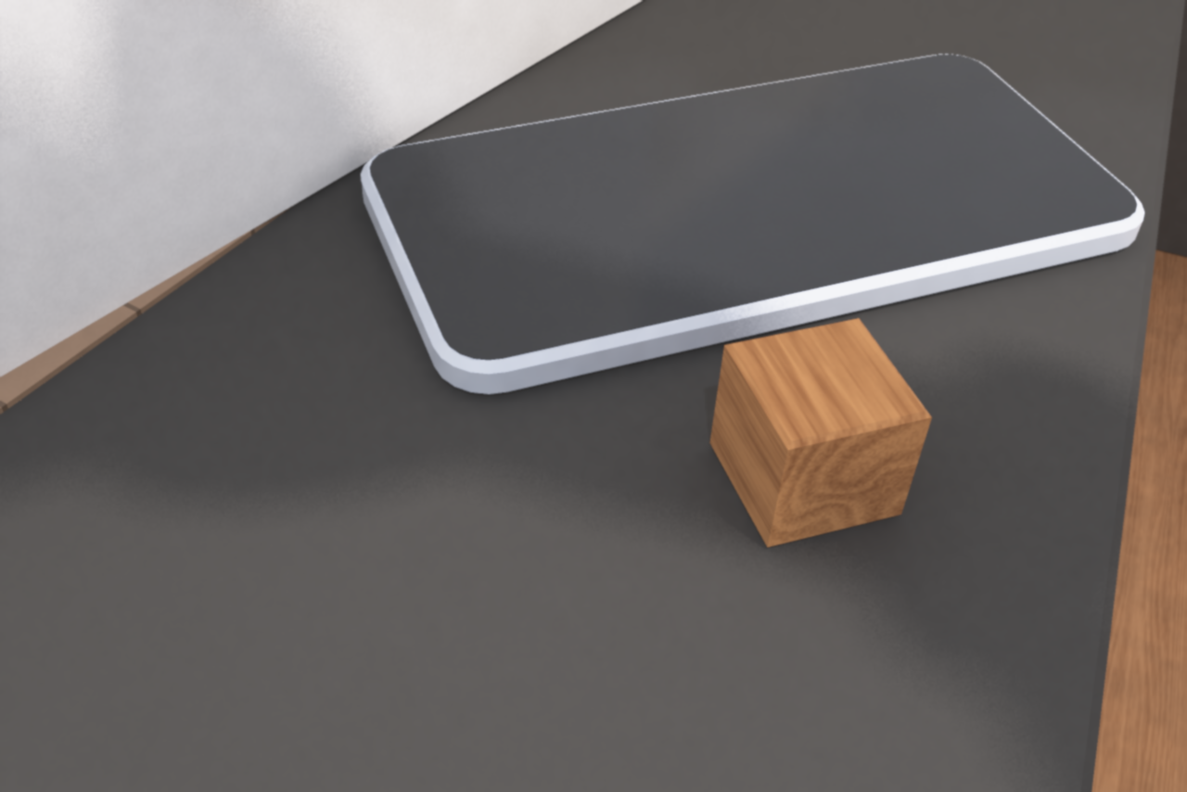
Of the two, the cube seen at 816,430 and the phone seen at 728,216, which one is farther back? -> the phone
The spot at 801,476 — depth? -> about 20.1 cm
Between the spot at 497,517 and the spot at 738,272, which is further from where the shot was taken? -> the spot at 738,272
Depth difference? the spot at 313,417 vs. the spot at 702,729. -> about 4.3 cm
Let me know the depth of the spot at 71,671. -> about 19.0 cm
In three-dimensional space, how far apart are the spot at 738,272 and the phone seen at 728,216? -> about 1.9 cm
What's the distance from my viewpoint to the spot at 344,198? -> about 27.8 cm
Measure the spot at 344,198 to the cube seen at 816,430, straight line. -> about 13.0 cm
